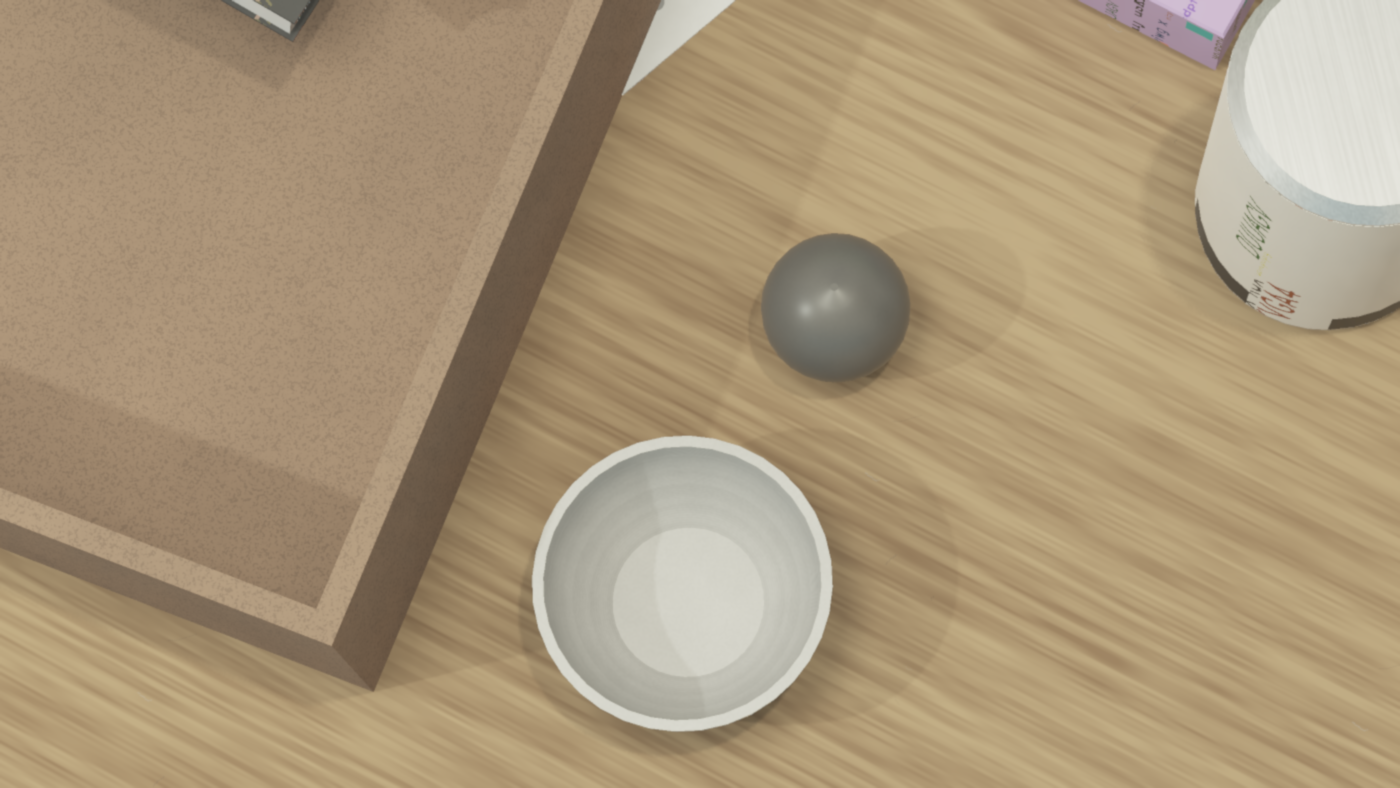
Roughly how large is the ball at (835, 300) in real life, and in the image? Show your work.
Actual size: about 4.2 cm
Opposite edges: (835, 233), (835, 382)
Size in the image = 382 - 233 = 149 px
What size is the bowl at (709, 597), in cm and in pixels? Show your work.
Actual size: about 8.3 cm
Opposite edges: (549, 517), (814, 649)
Size in the image = sqrt((814 - 549)^2 + (649 - 517)^2) = 296 px
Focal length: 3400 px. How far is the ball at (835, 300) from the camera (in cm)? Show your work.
Depth = focal length * actual size / size in the image = 3400 * 4.2 / 149 = 95.8 cm
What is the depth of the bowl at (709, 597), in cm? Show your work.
Depth = focal length * actual size / size in the image = 3400 * 8.3 / 296 = 95.3 cm
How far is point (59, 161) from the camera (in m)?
1.016
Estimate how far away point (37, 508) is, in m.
0.915
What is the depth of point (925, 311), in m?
0.993
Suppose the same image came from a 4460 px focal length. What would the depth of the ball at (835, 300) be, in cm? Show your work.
Depth = focal length * actual size / size in the image = 4460 * 4.2 / 149 = 125.7 cm
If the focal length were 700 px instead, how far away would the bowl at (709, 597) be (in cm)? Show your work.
Depth = focal length * actual size / size in the image = 700 * 8.3 / 296 = 19.6 cm
